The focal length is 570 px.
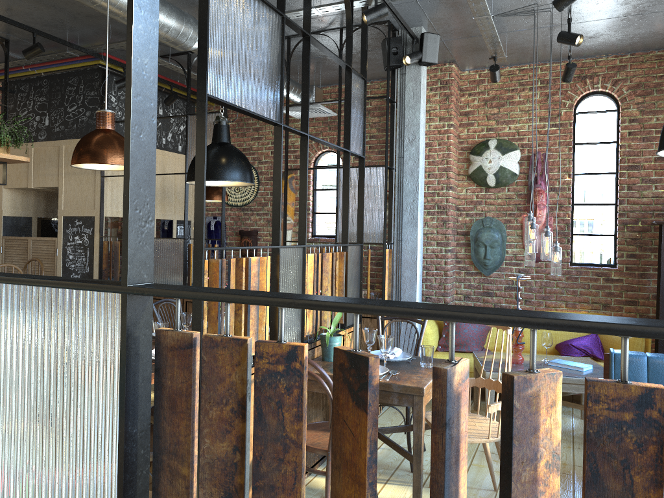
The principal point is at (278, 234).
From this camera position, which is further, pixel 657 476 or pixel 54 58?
pixel 54 58

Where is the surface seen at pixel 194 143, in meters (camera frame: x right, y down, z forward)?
(-0.85, -0.92, 5.77)

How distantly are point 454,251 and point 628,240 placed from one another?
1.63 metres

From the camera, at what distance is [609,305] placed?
18.5 feet

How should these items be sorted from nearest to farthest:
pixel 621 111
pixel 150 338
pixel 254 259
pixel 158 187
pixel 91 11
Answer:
pixel 150 338, pixel 254 259, pixel 91 11, pixel 621 111, pixel 158 187

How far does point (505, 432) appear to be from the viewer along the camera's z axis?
20.4 inches

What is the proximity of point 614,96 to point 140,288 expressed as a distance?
6278mm

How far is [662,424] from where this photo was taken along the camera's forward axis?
1.57 ft

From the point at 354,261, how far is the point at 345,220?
0.35 m

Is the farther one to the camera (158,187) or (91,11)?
(158,187)

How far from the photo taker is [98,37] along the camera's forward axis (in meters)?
5.44

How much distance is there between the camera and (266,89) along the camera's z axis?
117 inches

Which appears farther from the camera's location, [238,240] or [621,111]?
[238,240]

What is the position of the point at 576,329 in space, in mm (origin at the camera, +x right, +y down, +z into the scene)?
(257, 81, 490)

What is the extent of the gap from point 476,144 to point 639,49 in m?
1.69

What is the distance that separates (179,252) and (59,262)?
1.69m

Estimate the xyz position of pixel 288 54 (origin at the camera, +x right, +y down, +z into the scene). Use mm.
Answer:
(99, -1663, 5295)

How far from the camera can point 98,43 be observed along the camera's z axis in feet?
18.4

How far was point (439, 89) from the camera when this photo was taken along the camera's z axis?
6040 mm

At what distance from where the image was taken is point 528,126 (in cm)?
598

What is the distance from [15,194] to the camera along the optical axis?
722 cm

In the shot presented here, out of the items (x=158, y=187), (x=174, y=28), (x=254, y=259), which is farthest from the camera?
(x=158, y=187)

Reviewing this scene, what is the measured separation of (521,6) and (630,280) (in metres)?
2.89
